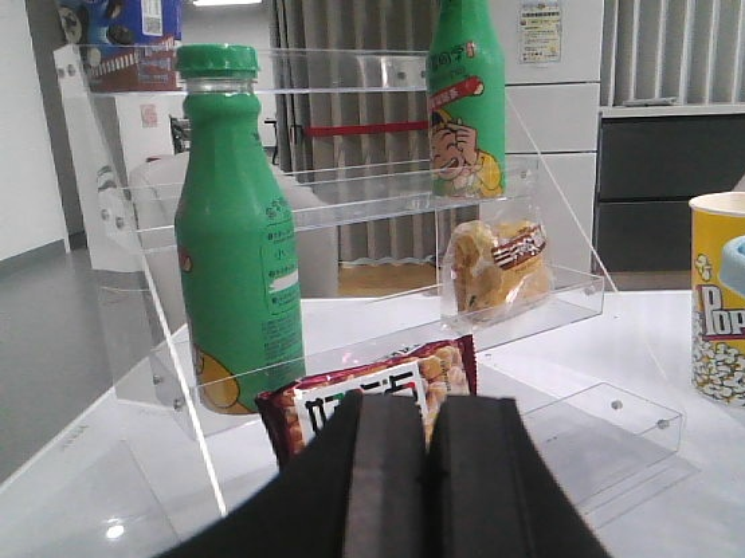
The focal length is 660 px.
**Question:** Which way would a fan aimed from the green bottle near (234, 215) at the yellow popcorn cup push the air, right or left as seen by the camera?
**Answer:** right

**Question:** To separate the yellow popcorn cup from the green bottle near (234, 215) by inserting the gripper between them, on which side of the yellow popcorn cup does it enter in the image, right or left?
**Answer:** left

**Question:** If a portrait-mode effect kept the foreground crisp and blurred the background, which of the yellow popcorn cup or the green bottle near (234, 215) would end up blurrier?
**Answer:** the yellow popcorn cup

